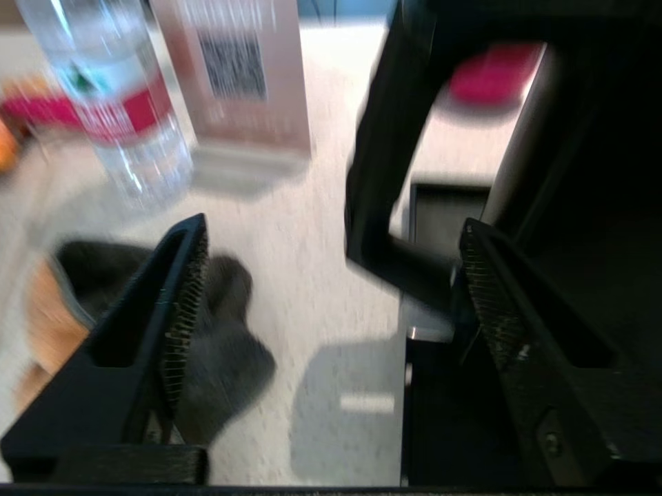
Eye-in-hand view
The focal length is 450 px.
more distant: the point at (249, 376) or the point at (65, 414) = point at (249, 376)
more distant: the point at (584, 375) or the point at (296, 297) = point at (296, 297)
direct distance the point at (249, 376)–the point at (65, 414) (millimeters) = 177
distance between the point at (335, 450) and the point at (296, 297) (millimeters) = 94
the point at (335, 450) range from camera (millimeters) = 221
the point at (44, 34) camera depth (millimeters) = 233
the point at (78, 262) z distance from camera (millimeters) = 243
